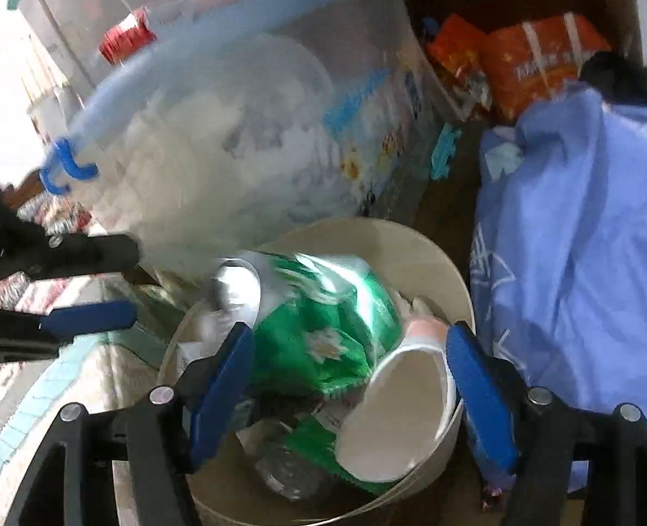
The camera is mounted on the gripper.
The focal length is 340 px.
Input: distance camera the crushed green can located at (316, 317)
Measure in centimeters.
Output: 17.1 centimeters.
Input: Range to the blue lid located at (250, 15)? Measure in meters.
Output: 0.186 meters.
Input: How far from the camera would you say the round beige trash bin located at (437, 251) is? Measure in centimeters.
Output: 19.1 centimeters.
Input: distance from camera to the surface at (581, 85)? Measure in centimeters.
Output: 37.6 centimeters.
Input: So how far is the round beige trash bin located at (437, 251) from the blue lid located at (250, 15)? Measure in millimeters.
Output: 205 millimeters.
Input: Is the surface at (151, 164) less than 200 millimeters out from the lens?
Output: Nope.
